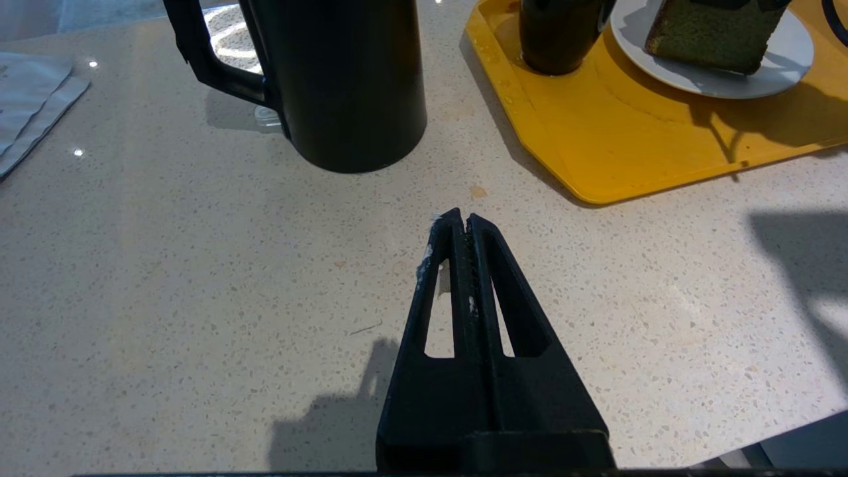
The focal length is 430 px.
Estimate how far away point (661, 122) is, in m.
0.42
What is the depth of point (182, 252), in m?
0.35
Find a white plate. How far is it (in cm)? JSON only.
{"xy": [787, 61], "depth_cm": 44.0}
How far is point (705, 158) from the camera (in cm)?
39.7
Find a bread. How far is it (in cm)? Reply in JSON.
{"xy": [711, 34], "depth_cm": 42.2}
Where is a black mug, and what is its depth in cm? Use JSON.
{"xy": [340, 85], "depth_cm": 31.2}
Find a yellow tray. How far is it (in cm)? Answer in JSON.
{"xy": [631, 138], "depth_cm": 41.1}
